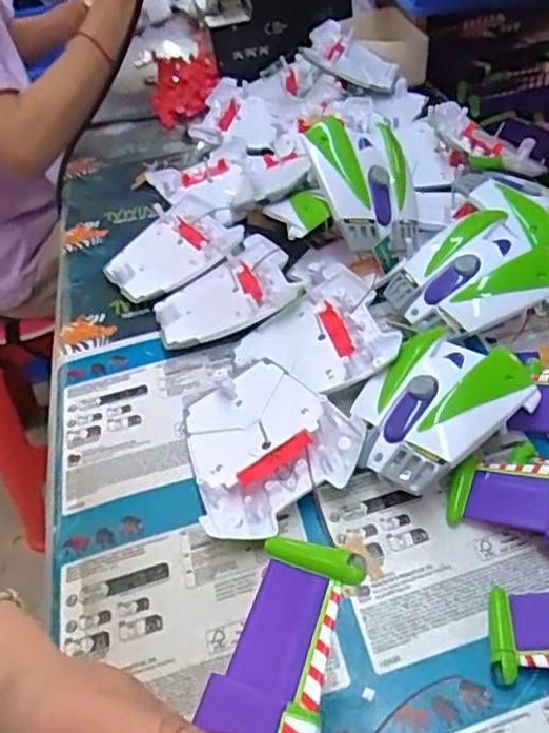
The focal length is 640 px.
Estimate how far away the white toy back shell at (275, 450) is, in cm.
39.5
